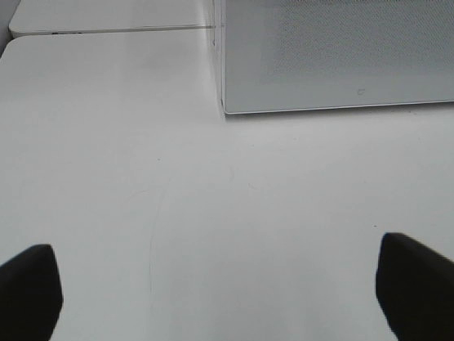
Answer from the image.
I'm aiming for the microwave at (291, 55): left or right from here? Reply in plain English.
My answer: right.

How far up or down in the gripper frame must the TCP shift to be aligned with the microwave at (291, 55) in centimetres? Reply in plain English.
Around 4.0 cm up, I think.

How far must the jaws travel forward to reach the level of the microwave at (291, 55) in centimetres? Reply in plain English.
Roughly 38.3 cm ahead of the tips.

